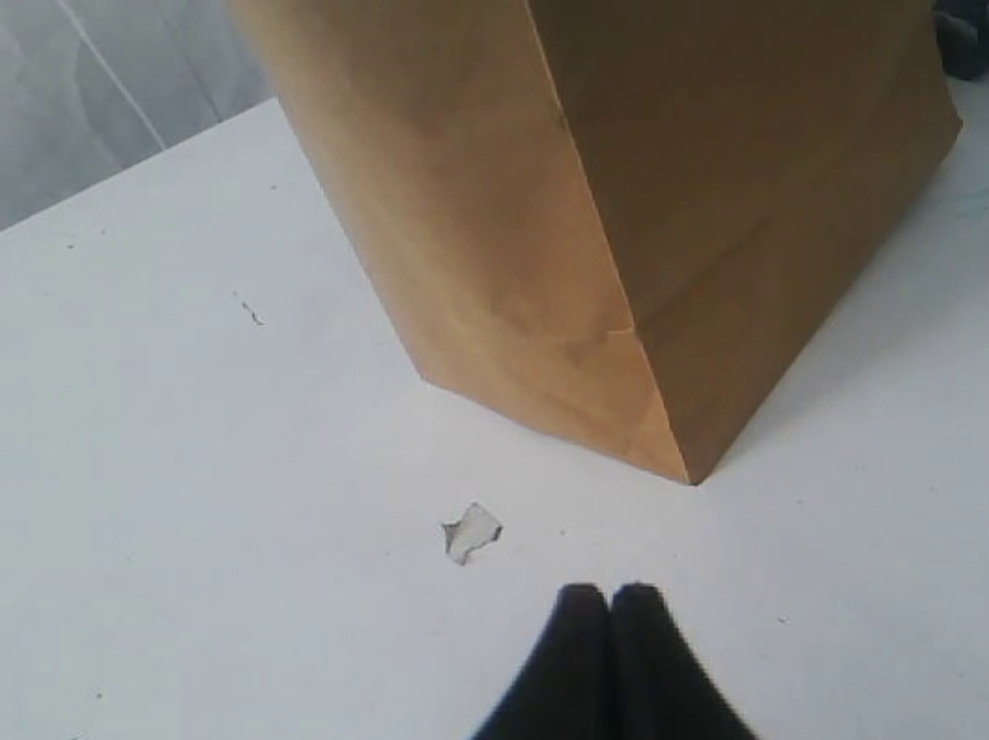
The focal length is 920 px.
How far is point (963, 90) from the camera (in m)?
0.440
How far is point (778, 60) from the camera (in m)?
0.276
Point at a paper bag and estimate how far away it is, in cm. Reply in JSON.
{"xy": [608, 204], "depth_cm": 23.7}
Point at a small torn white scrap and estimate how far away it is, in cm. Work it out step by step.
Position in the image: (479, 527)
Edges: (446, 550), (492, 515)
Apparent size = sqrt((492 - 446)^2 + (550 - 515)^2) = 58 px
Actual size ≈ 2.0 cm
Depth = focal length * actual size / apparent size = 920 * 2.0 / 58 = 31.7 cm
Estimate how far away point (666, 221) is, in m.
0.257
